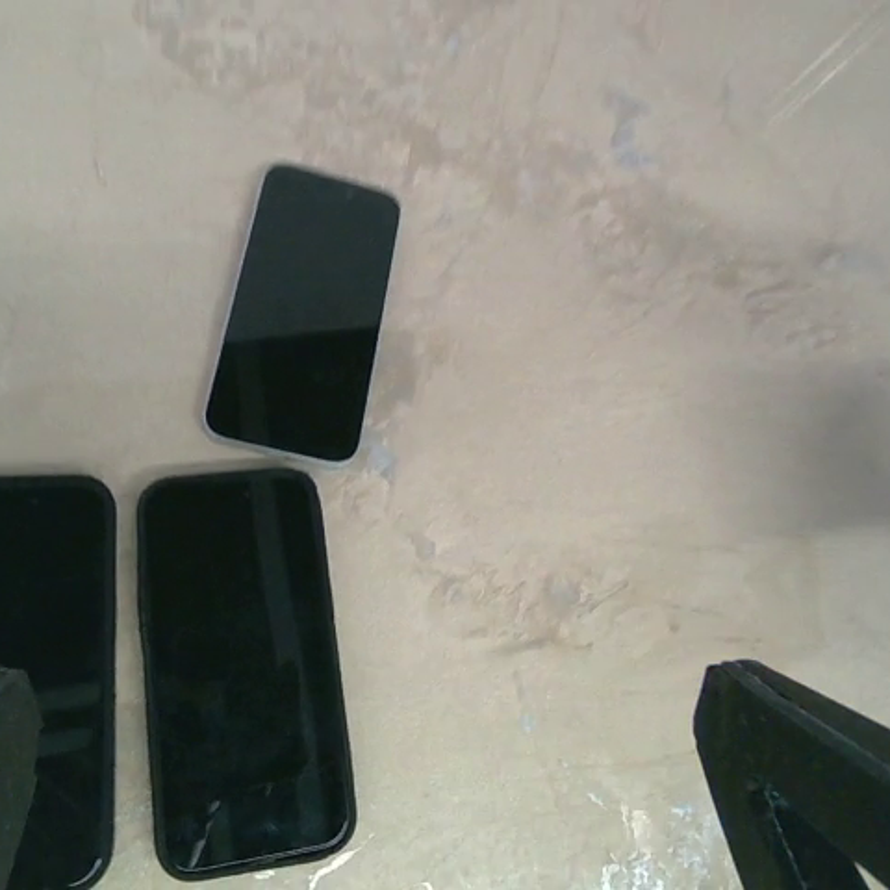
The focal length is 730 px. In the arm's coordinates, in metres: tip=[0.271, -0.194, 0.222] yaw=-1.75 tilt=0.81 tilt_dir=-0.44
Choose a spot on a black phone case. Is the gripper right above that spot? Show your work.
Black phone case: pixel (340, 842)
Going straight down, the gripper lands at: (234, 698)
Offset right in the image ~ 0.043 m
Offset up in the image ~ -0.052 m
Image right, in the arm's axes = (cos(yaw), sin(yaw)) = (cos(-1.75), sin(-1.75)) = (-0.178, -0.984)
Image up, in the arm's axes = (-sin(yaw), cos(yaw)) = (0.984, -0.178)
Move = offset right * image right + offset up * image up = 0.043 * (-0.178, -0.984) + (-0.052) * (0.984, -0.178) = (-0.059, -0.033) m
Target = tip + move = (0.271, -0.194) + (-0.059, -0.033) = (0.212, -0.227) m
Distance to move = sqrt((-0.059)**2 + (-0.033)**2) = 0.068 m
Lined up (within 0.02 m)? 0.068 >= 0.02, so no
